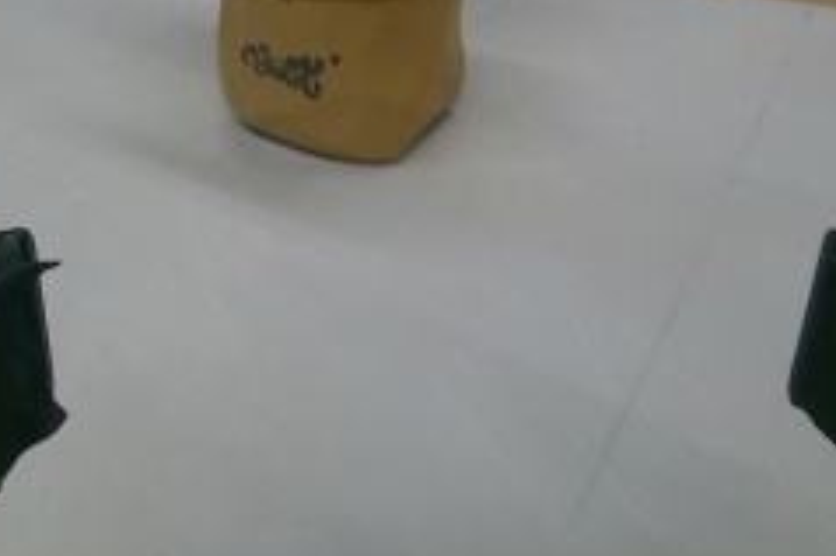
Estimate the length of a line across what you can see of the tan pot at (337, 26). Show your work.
True size ≈ 7.5 cm
Edge pixels: (222, 13), (459, 13)
Size in the image = 459 - 222 = 237 px
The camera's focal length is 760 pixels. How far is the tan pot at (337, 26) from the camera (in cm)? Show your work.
Depth = focal length * true size / size in the image = 760 * 7.5 / 237 = 24.1 cm
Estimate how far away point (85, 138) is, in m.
0.28
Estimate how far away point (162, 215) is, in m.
0.24
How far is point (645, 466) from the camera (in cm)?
15.9
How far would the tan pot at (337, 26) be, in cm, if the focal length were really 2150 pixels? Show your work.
Depth = focal length * true size / size in the image = 2150 * 7.5 / 237 = 68.0 cm
